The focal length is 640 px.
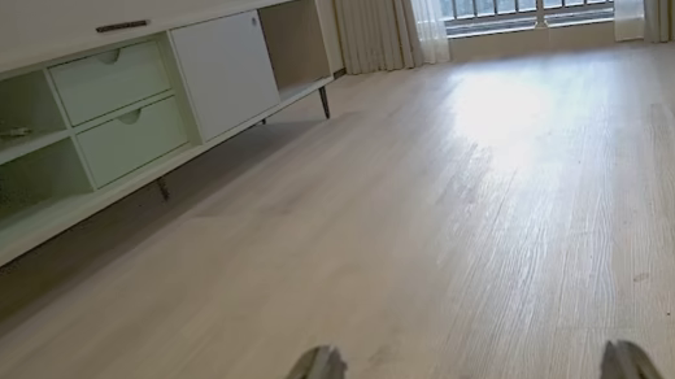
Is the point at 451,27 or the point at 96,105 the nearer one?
the point at 96,105

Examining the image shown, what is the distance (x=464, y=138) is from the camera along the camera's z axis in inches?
83.38

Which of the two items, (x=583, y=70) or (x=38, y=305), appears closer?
(x=38, y=305)

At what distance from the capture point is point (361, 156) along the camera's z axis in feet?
7.015

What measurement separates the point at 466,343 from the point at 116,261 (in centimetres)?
102.9

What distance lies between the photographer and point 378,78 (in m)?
3.357

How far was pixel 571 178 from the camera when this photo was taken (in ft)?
5.194

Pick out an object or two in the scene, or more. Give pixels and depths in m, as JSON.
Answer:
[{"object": "low TV cabinet", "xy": [27, 142], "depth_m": 1.506}]

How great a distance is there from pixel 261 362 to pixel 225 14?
126.4 centimetres

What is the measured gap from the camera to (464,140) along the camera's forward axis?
208.9 centimetres

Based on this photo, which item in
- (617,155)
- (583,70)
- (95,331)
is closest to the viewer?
(95,331)

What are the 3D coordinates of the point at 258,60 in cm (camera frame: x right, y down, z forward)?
(-23.8, -40.6, 221.0)

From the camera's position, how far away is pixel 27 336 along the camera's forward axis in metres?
1.412

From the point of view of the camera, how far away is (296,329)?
46.57 inches

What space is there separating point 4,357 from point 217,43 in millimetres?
1052

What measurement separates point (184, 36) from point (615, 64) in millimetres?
1818

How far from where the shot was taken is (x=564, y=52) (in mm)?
3187

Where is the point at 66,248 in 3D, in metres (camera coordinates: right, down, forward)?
(-0.717, 0.169, 1.902)
